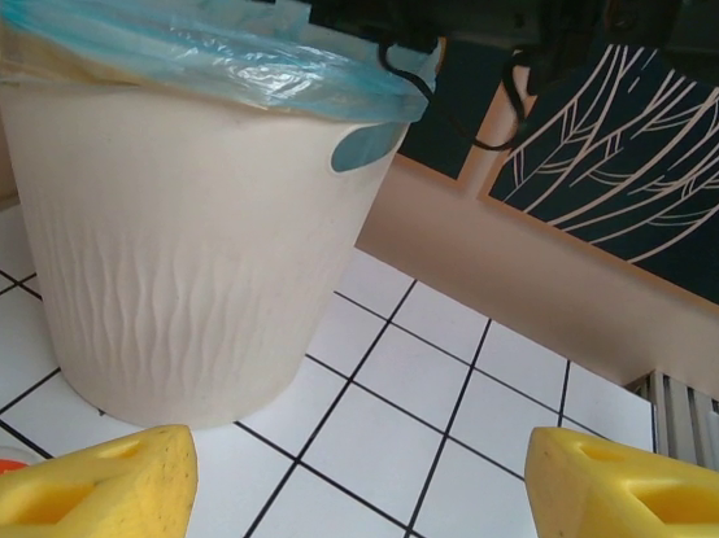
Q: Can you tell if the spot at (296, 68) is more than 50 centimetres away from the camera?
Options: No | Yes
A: No
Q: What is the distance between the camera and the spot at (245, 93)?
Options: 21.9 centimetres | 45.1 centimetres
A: 21.9 centimetres
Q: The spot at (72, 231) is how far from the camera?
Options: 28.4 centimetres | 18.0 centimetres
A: 28.4 centimetres
